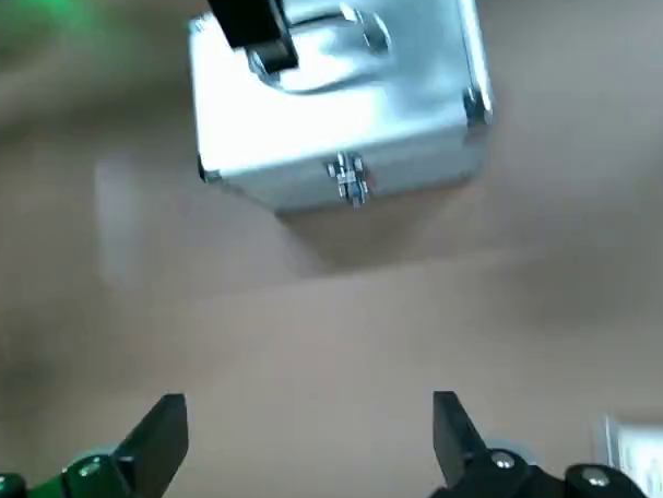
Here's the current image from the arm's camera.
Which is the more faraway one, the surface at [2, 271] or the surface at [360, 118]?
surface at [2, 271]
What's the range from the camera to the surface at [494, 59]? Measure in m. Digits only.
0.448
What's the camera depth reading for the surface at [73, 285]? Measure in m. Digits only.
0.587
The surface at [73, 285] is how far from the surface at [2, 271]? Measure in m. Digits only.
0.133
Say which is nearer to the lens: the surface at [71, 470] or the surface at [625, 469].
surface at [71, 470]
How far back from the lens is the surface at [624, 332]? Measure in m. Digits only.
0.400
